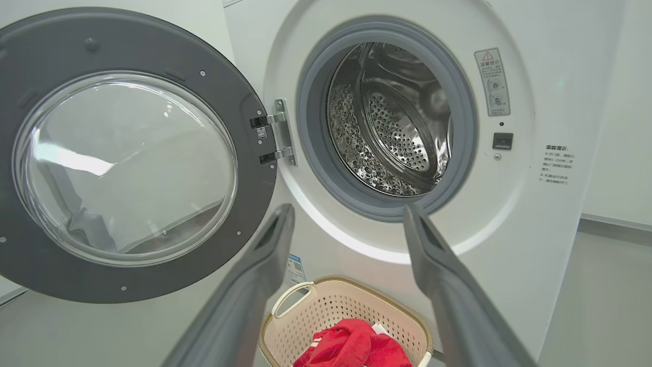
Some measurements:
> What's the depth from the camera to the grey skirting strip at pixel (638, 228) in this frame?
Close to 0.732 meters.
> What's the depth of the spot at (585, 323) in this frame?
Close to 0.570 meters.
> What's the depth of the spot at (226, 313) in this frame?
Close to 0.070 meters.
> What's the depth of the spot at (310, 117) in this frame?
Close to 0.563 meters.
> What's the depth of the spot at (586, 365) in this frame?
Close to 0.484 meters.
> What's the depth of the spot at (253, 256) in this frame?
Close to 0.088 meters.
